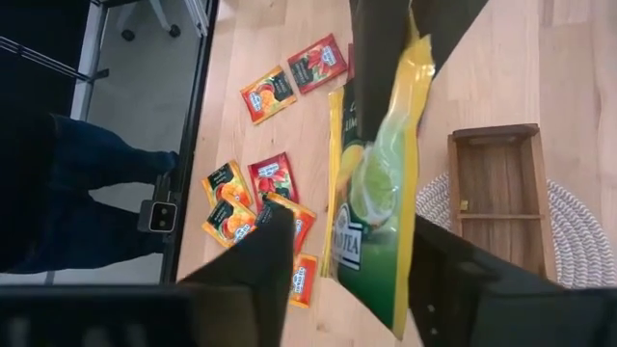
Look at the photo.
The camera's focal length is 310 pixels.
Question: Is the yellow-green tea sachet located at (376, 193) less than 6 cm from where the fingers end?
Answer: Yes

